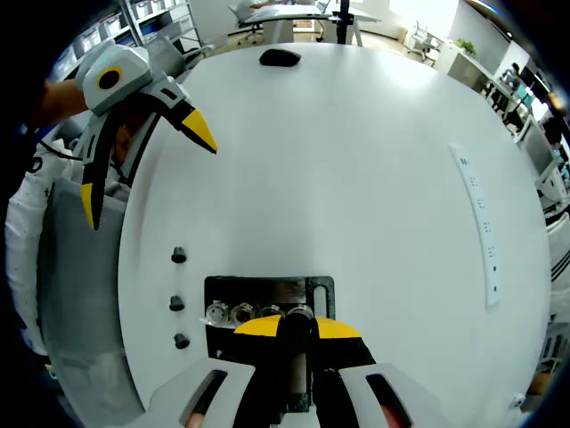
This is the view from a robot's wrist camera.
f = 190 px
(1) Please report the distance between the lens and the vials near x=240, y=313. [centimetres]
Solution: 13.3 centimetres
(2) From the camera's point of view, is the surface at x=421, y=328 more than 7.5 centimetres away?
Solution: Yep
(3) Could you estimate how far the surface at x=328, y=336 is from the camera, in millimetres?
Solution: 81 millimetres
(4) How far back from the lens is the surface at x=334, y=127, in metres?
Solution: 0.242 metres
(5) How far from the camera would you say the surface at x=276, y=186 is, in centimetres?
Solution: 21.7 centimetres
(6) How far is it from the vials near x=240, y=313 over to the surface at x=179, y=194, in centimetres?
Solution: 18.1 centimetres
